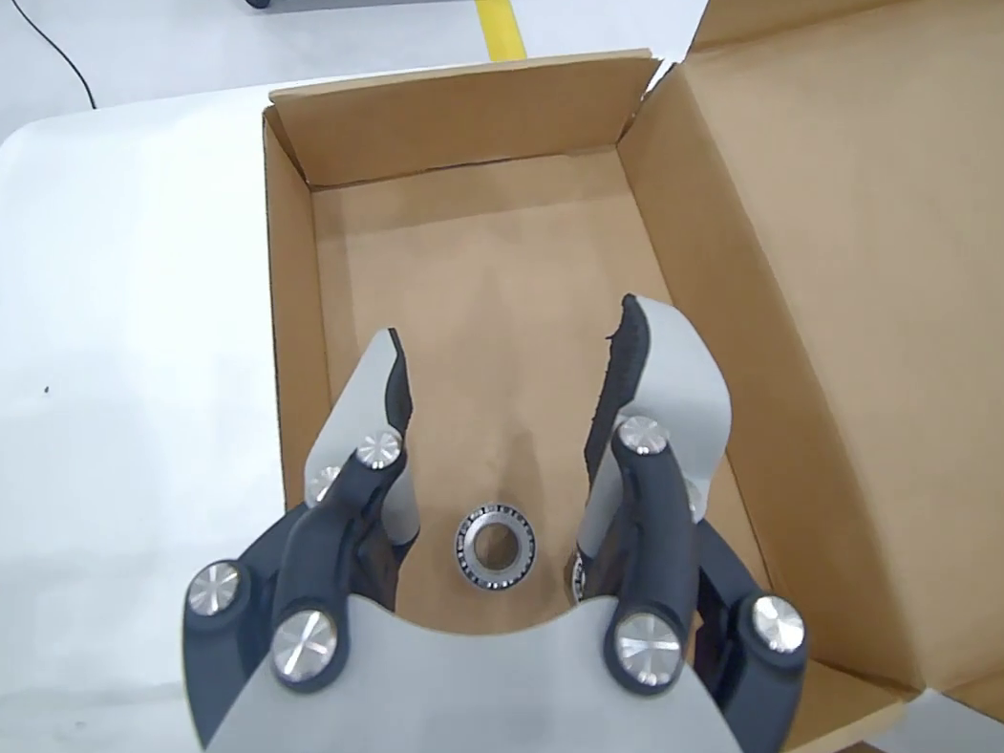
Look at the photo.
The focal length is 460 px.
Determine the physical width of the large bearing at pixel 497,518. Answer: 36 millimeters.
